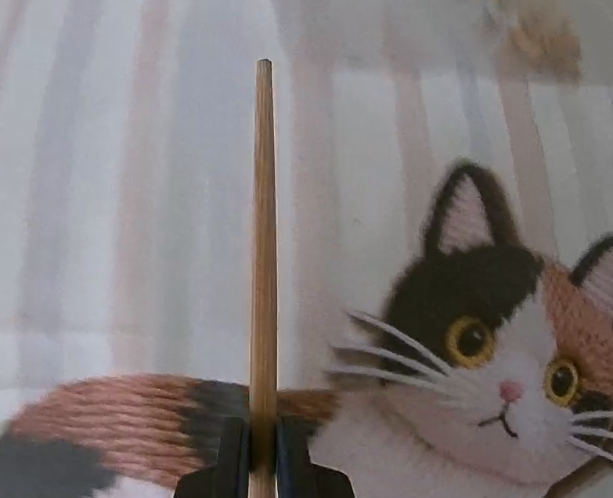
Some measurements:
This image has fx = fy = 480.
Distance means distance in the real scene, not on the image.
What's the length of the vector from the spot at (162, 131) to the spot at (384, 46)?
Answer:
I get 3.6 inches.
Pick the farther one: the spot at (89, 315) or the spot at (384, 46).
Answer:
The more distant is the spot at (384, 46).
Can you tell me which is farther away, the spot at (592, 73) or the spot at (578, 377)?
Answer:
Probably the spot at (592, 73).
From where this photo was taken, how far away is the spot at (107, 380)?
Answer:
It's 5.7 inches away.
How far off is the spot at (162, 131) from whoever took this picture?
Answer:
Around 6.6 inches.
camera to the spot at (565, 201) distance pls
Answer:
Roughly 6.4 inches from the viewpoint.
Distance of the spot at (578, 377) relative to the spot at (89, 315)?
Answer:
approx 6.8 inches
